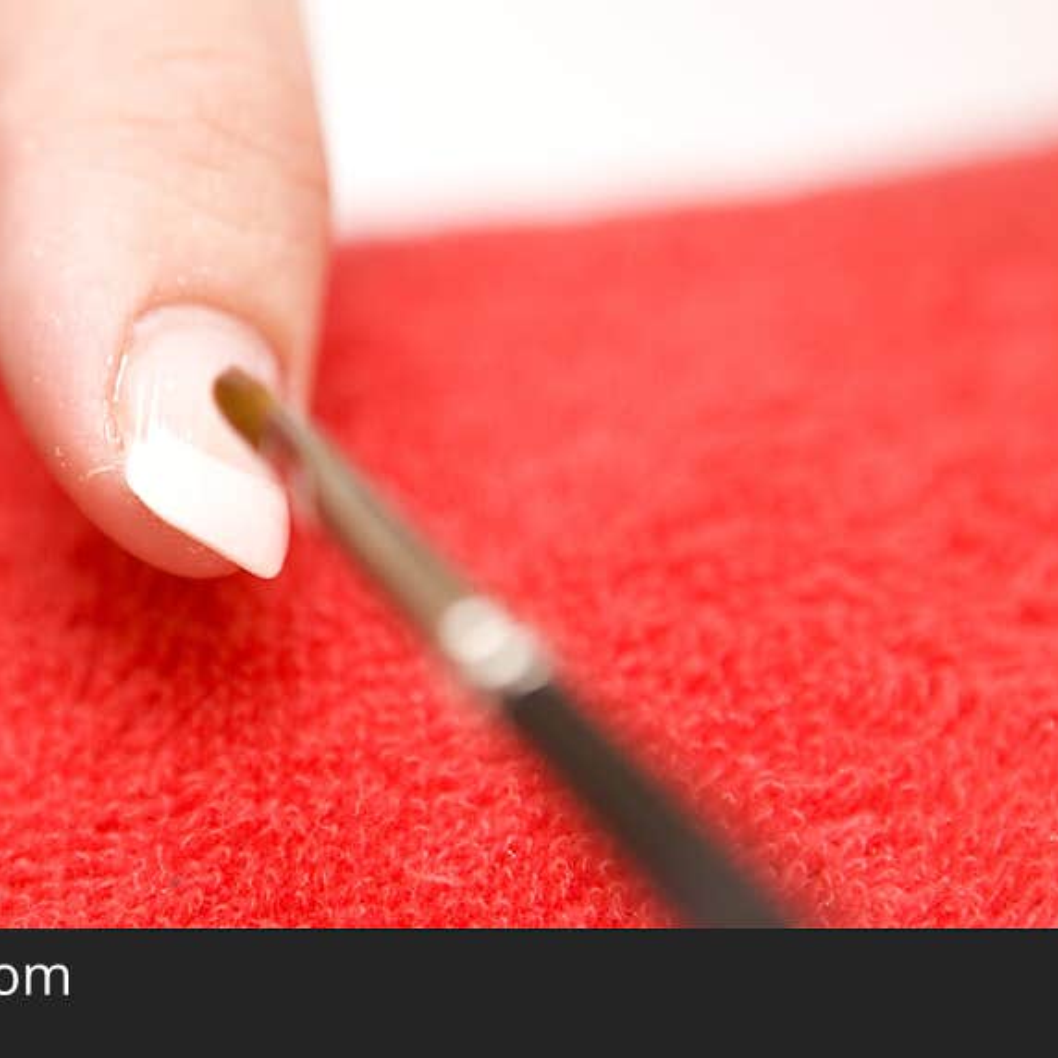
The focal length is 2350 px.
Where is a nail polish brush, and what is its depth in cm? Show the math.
Position in the image: (502, 668)
Endpoints: (224, 374), (751, 923)
Apparent span = sqrt((751 - 224)**2 + (923 - 374)**2) = 761 px
Actual span ~ 4.0 cm
Distance from the camera = focal length * actual span / apparent span = 2350 * 4.0 / 761 = 12.4 cm
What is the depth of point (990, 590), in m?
0.168
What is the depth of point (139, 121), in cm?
17.9
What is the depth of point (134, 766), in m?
0.156
